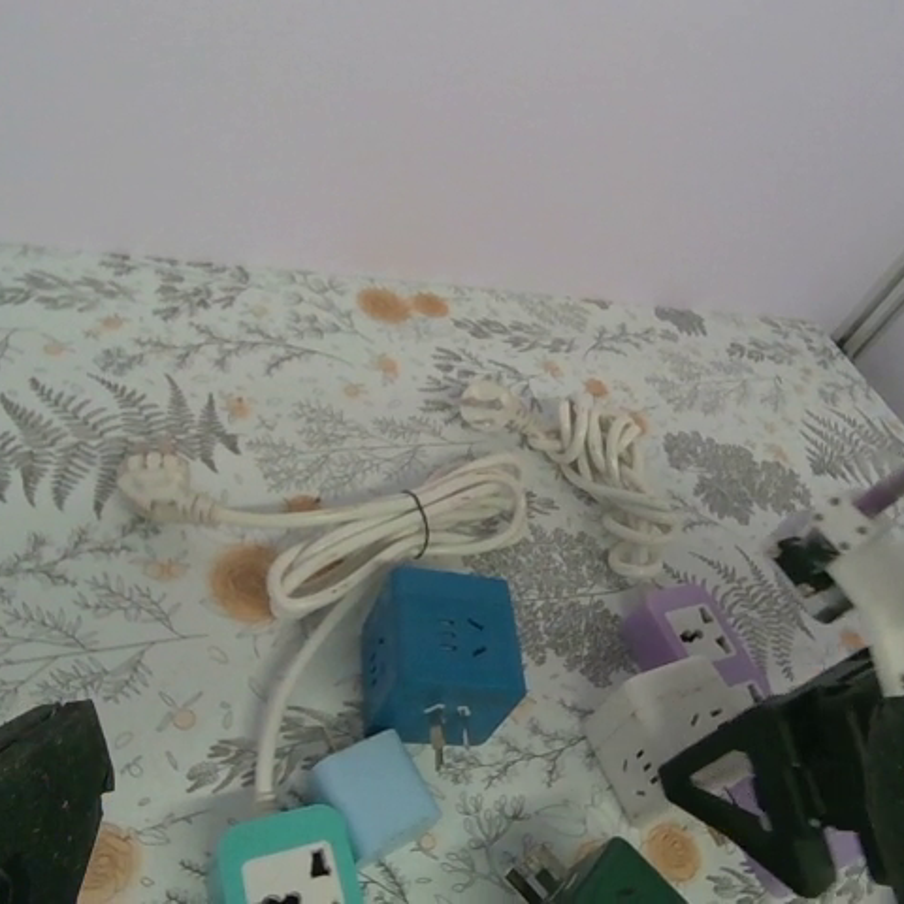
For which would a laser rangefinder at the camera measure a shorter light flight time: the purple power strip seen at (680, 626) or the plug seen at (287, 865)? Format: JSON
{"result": "the plug"}
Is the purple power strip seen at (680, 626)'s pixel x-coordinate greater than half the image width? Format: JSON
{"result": "yes"}
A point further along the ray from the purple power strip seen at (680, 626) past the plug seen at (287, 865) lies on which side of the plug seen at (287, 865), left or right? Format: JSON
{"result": "left"}
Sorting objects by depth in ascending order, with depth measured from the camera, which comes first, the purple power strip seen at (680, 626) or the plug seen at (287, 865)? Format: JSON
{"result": "the plug"}
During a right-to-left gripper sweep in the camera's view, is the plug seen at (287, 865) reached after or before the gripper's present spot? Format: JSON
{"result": "after"}
